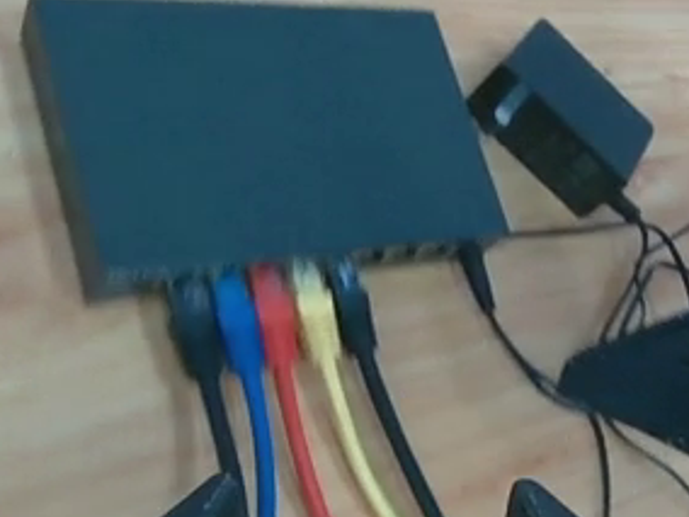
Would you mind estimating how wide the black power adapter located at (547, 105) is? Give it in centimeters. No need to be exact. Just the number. 7
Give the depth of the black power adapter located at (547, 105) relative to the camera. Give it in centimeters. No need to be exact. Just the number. 38
